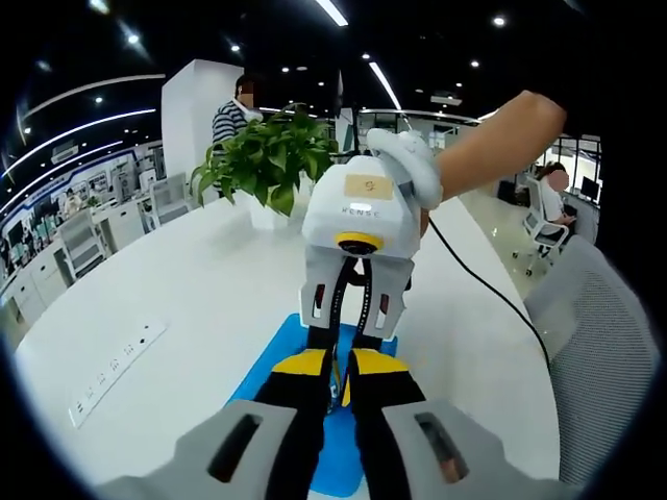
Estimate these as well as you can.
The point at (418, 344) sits twenty-five centimetres from the camera.
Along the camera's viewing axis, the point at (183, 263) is forty-five centimetres out.
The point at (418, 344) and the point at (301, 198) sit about seventy-seven centimetres from each other.
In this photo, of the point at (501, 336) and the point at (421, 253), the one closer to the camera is the point at (501, 336).
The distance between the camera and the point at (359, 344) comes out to fifteen centimetres.
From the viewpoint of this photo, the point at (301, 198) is eighty-nine centimetres away.
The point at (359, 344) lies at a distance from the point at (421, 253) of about thirty-five centimetres.
